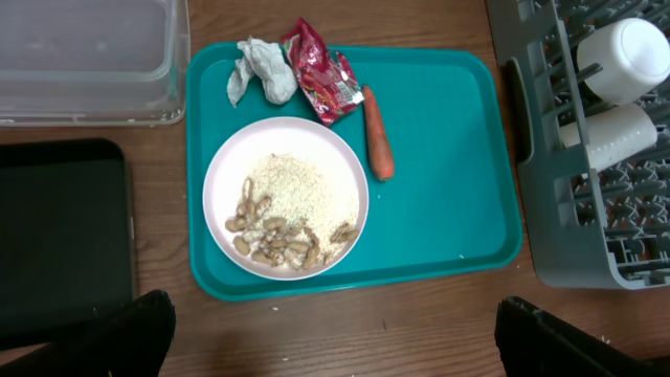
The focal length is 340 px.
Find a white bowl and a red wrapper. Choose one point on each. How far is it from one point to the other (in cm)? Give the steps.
White bowl: pixel (283, 135), depth ≈ 40.5 cm
Red wrapper: pixel (325, 74), depth ≈ 42.7 cm
Offset in the image plane ≈ 9.4 cm
Depth offset = 42.7 - 40.5 = 2.2 cm
Distance = √(offset in the image plane² + depth offset²) = √(9.4² + 2.2²) = 9.7 cm
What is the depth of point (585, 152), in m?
0.387
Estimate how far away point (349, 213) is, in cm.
40.7
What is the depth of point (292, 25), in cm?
45.1
